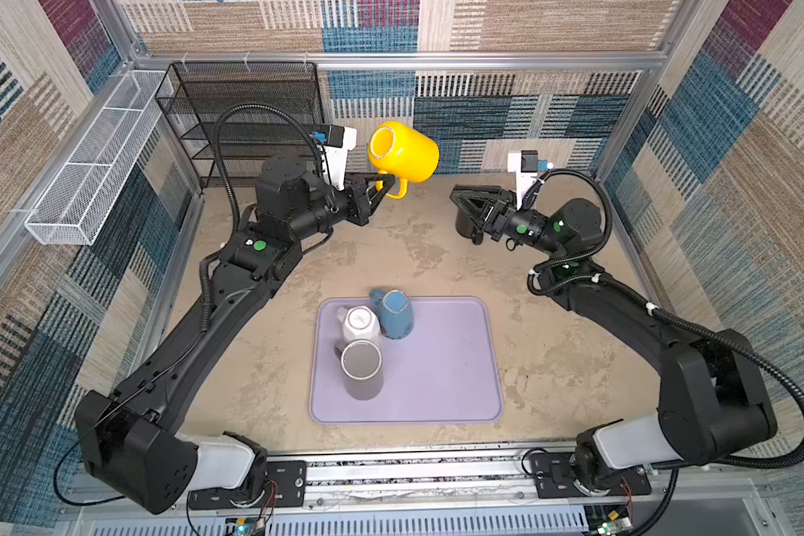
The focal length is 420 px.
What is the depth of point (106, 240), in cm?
86.8
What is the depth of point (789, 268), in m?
0.69
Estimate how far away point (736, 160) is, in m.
0.79
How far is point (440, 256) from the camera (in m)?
1.06
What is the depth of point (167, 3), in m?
0.87
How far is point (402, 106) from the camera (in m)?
1.10
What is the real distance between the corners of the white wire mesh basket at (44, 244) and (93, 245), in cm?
7.5
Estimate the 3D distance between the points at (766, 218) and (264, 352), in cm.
98.3
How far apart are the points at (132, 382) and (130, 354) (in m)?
0.62
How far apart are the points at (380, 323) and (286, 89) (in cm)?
61.5
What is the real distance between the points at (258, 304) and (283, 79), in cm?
67.3
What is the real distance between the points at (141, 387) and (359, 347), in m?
0.43
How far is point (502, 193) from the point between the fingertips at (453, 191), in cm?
8.1
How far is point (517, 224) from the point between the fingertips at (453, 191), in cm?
11.9
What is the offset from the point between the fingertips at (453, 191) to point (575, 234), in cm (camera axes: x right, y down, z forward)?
15.7, 7.0, -11.3
